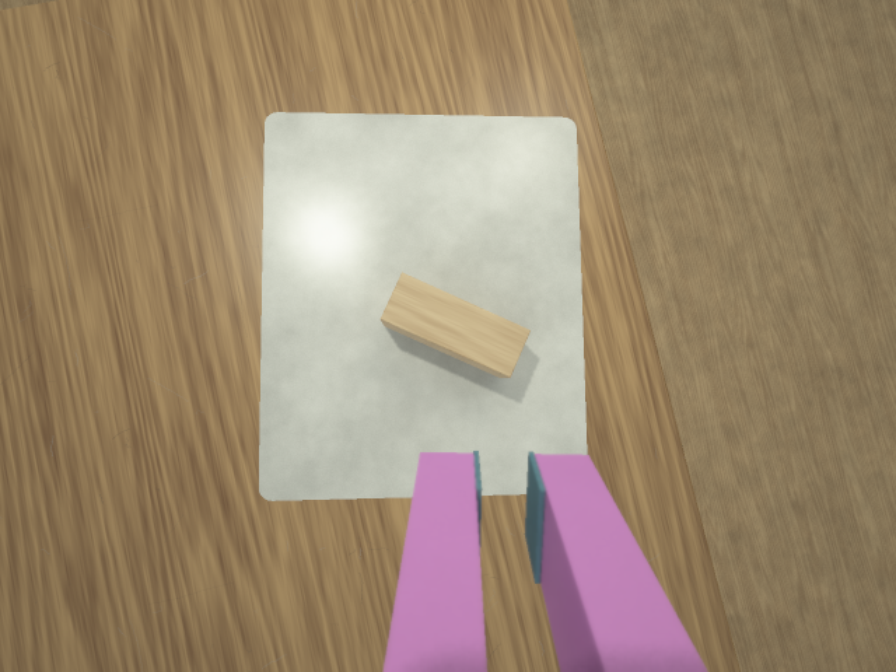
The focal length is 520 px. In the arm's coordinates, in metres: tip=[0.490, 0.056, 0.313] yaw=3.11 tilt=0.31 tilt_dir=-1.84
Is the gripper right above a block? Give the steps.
Block: at (454, 326)
Where the gripper would land: (440, 408)
Error right in the image ≈ 0.006 m
Error up in the image ≈ 0.059 m
Image right, in the arm's axes = (cos(yaw), sin(yaw)) = (cos(3.11), sin(3.11)) = (-1.000, 0.032)
Image up, in the arm's axes = (-sin(yaw), cos(yaw)) = (-0.032, -1.000)
Move = error right × image right + error up × image up = 0.006 × (-1.000, 0.032) + 0.059 × (-0.032, -1.000) = (-0.008, -0.059) m
Goal = tip + move = (0.490, 0.056) + (-0.008, -0.059) = (0.482, -0.003) m
Length of the move = √((-0.008)² + (-0.059)²) = 0.060 m
Lined up (within 0.02 m)? 0.060 ≥ 0.02, so no
